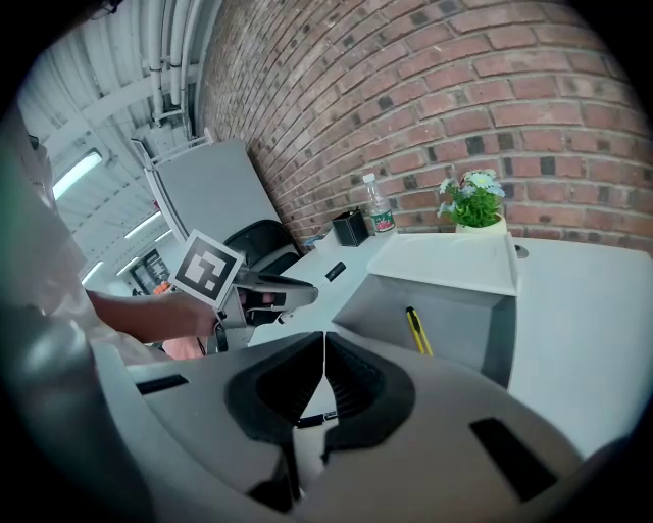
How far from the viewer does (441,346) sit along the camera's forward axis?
0.168 m

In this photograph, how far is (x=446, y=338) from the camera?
0.172m

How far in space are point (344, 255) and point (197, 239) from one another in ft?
1.532

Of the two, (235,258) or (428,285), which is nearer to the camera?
(235,258)

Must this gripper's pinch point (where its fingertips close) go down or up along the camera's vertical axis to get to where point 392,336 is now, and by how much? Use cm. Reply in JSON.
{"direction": "down", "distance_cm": 7.3}

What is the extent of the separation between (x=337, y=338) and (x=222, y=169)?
979 millimetres

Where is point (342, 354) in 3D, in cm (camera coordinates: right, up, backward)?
(0.9, -6.1, -8.6)

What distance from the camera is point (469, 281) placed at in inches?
6.34

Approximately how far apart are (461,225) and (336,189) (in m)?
0.469

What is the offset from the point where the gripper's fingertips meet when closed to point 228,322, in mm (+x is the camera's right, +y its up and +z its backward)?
(-106, -21, -44)

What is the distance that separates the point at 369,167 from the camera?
1.478ft

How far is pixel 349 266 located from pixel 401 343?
0.298 metres

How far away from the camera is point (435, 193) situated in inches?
14.29

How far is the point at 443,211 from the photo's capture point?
272 mm

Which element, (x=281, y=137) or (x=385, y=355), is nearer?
(x=385, y=355)

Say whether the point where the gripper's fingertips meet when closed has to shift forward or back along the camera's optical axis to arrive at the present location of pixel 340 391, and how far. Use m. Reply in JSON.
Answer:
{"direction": "back", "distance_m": 0.020}

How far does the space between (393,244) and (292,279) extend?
22.6 centimetres

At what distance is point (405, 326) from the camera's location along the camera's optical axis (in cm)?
22.2

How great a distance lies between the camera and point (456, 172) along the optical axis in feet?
0.956

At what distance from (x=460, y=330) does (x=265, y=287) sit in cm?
27.8

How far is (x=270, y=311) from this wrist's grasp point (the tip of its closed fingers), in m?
0.136

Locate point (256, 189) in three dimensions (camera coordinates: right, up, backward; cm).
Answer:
(-41.2, 39.6, -81.3)

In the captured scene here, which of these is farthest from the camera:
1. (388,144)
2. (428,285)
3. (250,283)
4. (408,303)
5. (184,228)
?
(184,228)

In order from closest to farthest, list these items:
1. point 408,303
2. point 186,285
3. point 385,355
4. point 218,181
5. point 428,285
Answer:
point 385,355, point 186,285, point 428,285, point 408,303, point 218,181

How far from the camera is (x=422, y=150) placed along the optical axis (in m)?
0.319

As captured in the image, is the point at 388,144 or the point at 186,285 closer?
the point at 186,285

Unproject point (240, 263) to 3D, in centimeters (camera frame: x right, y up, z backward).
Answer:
(-9.5, -0.6, -15.5)
